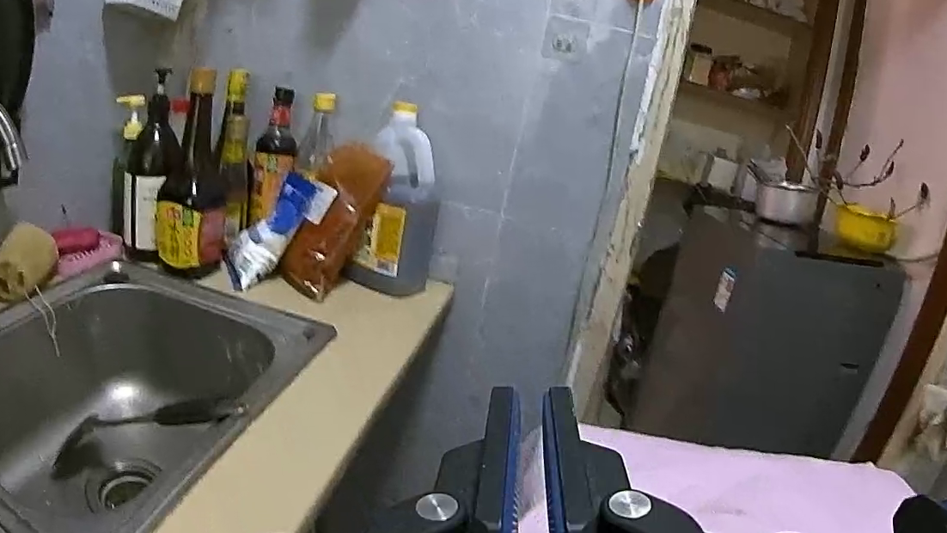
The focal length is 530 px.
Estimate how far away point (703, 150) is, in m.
1.991
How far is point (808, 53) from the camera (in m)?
1.779
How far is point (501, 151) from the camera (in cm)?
73.7
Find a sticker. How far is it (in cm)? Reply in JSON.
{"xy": [381, 244], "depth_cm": 67.9}
